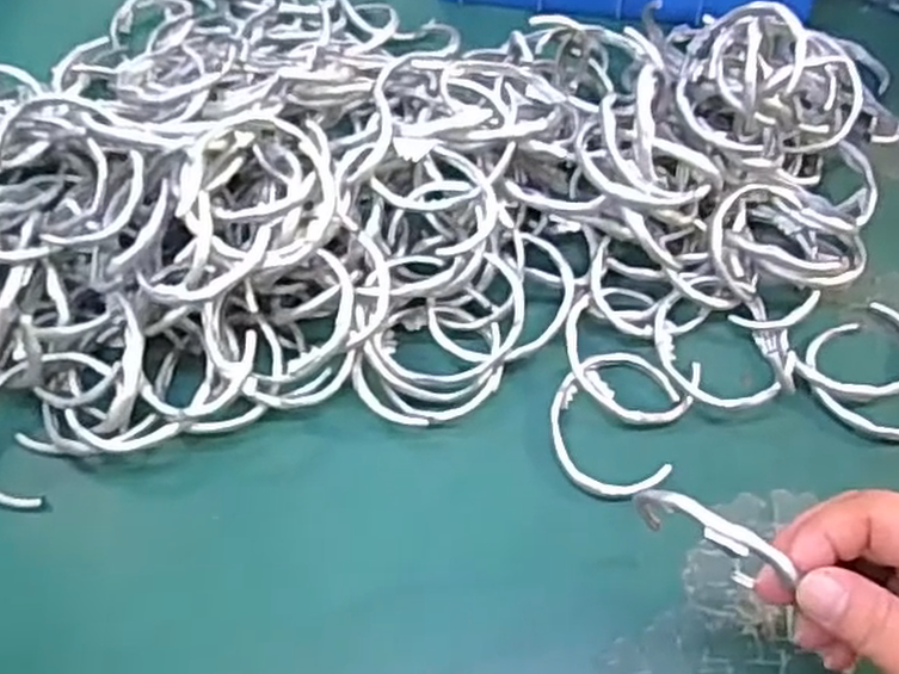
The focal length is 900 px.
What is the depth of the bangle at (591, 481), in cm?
38.5
